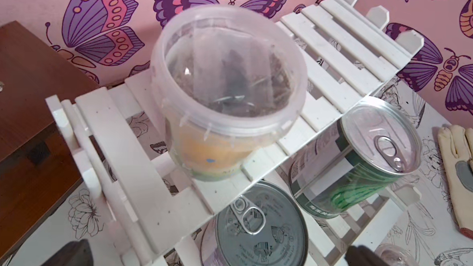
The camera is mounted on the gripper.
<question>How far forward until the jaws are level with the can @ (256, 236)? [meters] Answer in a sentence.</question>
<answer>Counting only the direction the gripper points, the can @ (256, 236) is ahead of the jaw tips by 0.079m.</answer>
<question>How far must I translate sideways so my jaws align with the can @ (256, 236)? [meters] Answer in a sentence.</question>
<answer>The side offset from the fingertips to the can @ (256, 236) works out to 0.029m to the right.</answer>
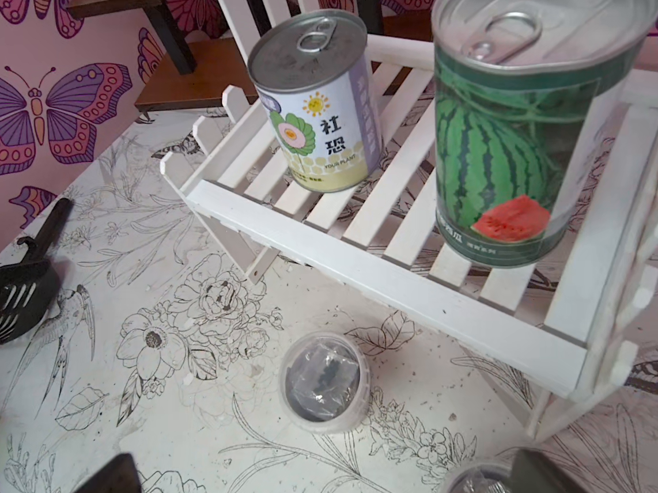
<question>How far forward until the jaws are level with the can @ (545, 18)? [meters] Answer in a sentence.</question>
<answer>Counting only the direction the gripper points, the can @ (545, 18) is ahead of the jaw tips by 0.100m.</answer>
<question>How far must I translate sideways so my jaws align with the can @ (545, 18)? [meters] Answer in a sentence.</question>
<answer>The side offset from the fingertips to the can @ (545, 18) works out to 0.078m to the right.</answer>
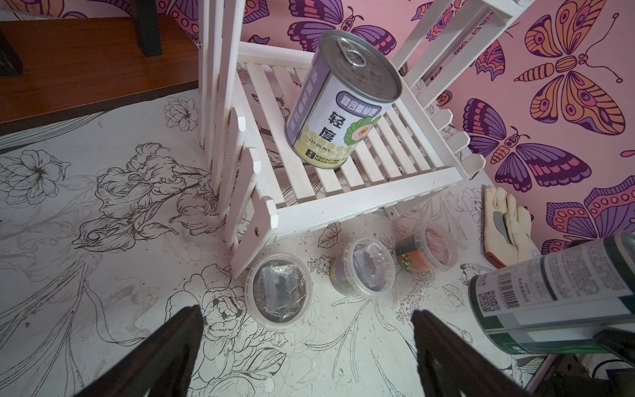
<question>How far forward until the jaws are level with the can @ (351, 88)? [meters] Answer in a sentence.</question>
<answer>Counting only the direction the gripper points, the can @ (351, 88) is ahead of the jaw tips by 0.105m.</answer>
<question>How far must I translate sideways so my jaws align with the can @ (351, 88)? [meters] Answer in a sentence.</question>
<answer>The side offset from the fingertips to the can @ (351, 88) works out to 0.030m to the right.</answer>
